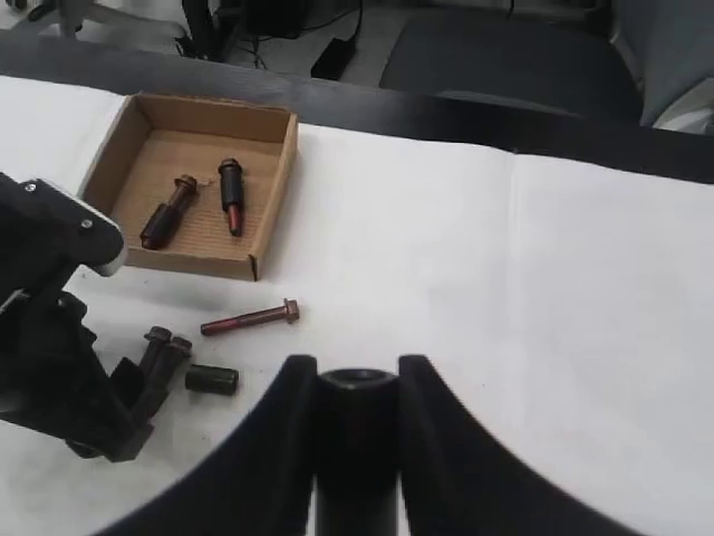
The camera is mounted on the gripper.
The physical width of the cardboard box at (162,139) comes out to 15.7 cm.
